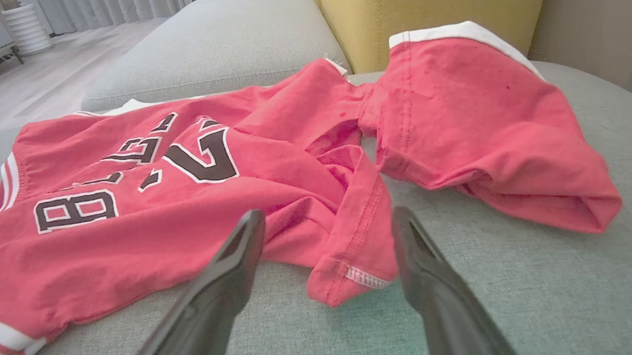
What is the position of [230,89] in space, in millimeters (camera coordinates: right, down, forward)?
(-166, -170, 620)

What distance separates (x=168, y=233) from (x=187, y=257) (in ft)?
0.064

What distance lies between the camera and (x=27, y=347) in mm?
163

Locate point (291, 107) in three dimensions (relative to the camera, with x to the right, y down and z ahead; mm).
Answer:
(-21, -62, 284)

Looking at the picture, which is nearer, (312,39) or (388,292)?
(388,292)

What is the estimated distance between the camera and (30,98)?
5.854ft

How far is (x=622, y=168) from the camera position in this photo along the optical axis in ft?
0.752

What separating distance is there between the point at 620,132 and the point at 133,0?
411.9 cm

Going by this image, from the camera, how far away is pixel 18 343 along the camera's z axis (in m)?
0.158

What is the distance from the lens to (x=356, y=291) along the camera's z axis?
14.8 centimetres

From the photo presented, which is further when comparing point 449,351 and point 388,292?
point 388,292

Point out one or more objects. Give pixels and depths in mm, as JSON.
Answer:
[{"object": "jersey", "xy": [475, 123], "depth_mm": 223}]

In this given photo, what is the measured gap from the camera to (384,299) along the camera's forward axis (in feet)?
0.553

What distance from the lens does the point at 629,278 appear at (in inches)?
6.38

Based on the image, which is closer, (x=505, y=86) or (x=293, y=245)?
(x=293, y=245)

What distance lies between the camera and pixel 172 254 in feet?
0.597

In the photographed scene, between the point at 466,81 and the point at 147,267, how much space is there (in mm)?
255

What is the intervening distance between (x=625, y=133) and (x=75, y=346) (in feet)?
1.452
